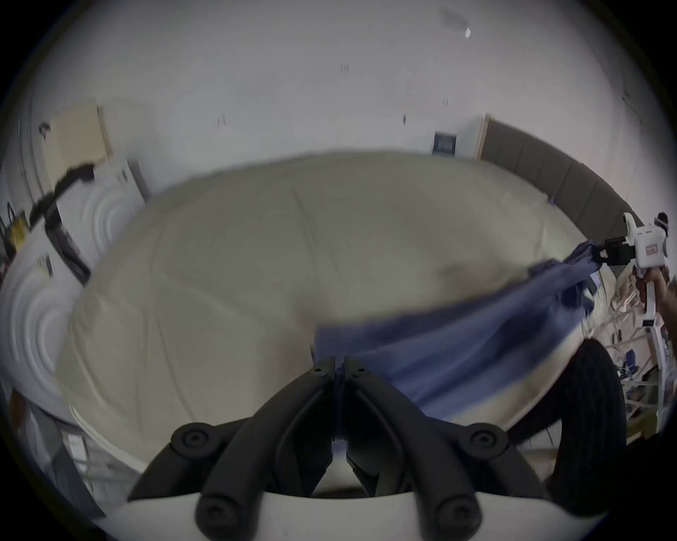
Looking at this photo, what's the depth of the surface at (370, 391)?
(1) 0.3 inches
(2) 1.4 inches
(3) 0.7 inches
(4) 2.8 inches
4
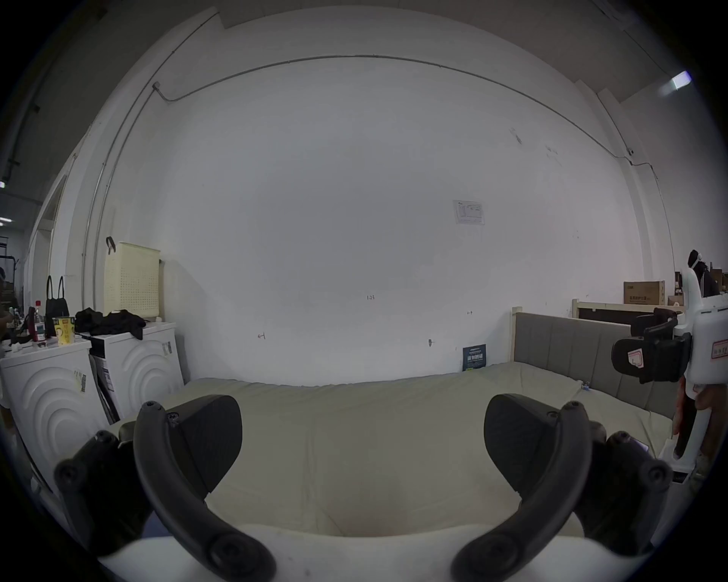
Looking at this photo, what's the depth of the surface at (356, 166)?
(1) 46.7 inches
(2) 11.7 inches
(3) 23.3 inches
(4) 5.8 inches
1
